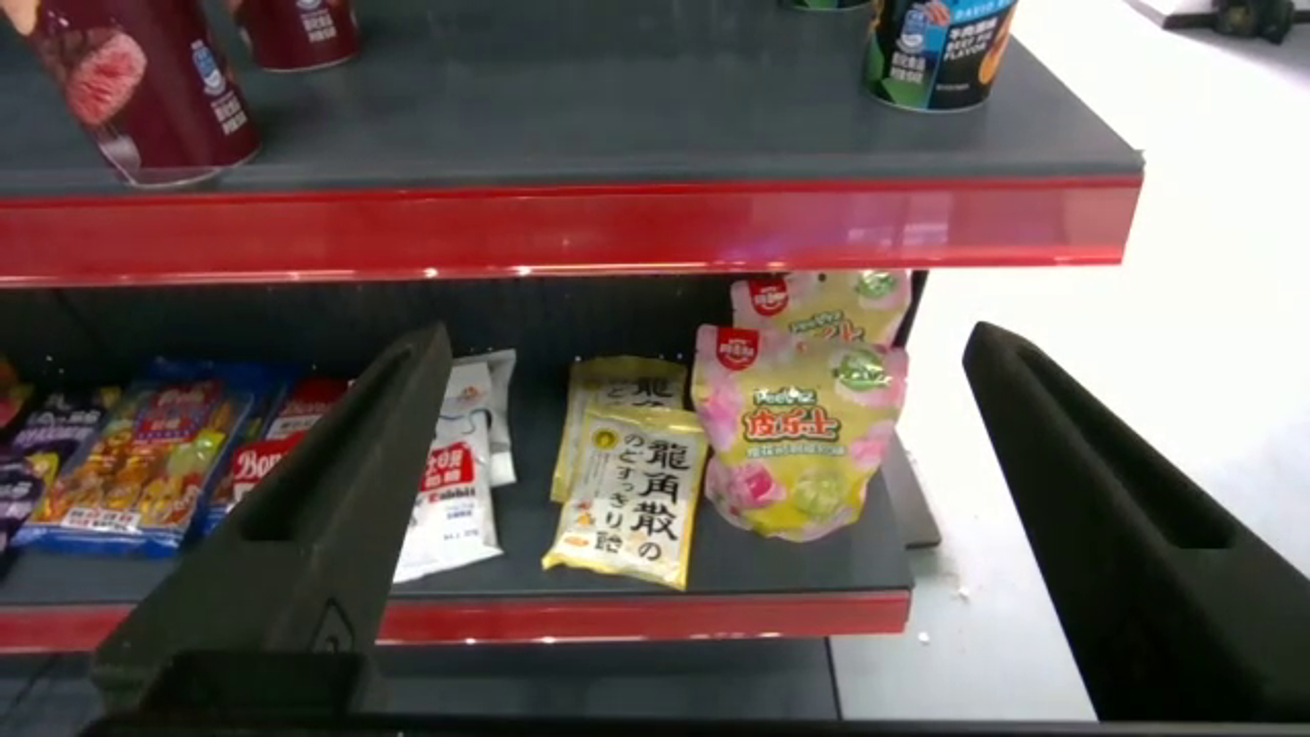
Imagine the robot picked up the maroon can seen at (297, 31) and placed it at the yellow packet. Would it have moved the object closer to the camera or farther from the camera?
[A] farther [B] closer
A

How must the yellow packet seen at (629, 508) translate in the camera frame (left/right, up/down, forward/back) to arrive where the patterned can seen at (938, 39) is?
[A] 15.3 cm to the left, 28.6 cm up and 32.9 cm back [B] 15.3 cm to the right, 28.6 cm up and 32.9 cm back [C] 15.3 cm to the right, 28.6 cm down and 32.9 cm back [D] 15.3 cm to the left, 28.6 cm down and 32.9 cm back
B

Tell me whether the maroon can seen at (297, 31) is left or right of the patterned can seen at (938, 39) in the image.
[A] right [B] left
B

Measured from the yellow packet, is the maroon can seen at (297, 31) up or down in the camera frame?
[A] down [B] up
B

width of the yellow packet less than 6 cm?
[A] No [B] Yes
A

